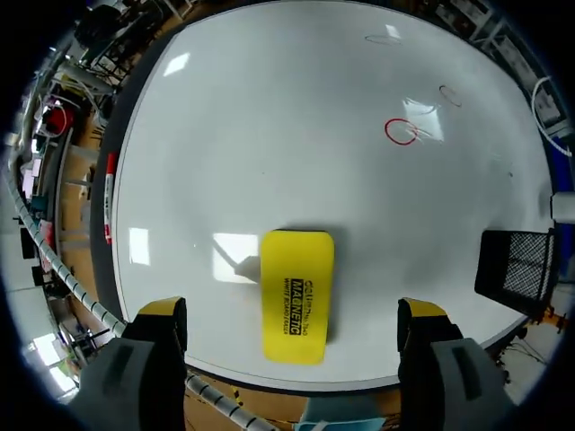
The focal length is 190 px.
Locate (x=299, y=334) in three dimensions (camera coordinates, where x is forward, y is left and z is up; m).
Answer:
(0.120, -0.005, -0.083)

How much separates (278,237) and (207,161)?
10.3 centimetres

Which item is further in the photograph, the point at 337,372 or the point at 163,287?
the point at 163,287

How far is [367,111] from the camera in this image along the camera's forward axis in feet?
0.474

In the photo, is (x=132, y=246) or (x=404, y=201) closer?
(x=404, y=201)

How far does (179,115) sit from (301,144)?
15.3cm

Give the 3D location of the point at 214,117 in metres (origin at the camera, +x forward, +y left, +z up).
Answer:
(0.162, 0.080, 0.105)

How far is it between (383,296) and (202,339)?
0.613 ft

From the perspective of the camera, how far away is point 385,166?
0.142 metres

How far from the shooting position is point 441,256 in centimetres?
13.3

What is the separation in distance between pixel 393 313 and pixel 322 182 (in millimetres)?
132

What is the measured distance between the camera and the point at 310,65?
152 mm

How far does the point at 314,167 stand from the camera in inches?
5.86

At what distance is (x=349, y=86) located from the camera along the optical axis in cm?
14.7

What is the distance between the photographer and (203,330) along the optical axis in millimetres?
158

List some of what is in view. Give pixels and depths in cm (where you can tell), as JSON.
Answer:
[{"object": "black mesh pen holder", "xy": [514, 264]}, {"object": "yellow eraser", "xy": [298, 270], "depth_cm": 12.2}]

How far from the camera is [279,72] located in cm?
15.5
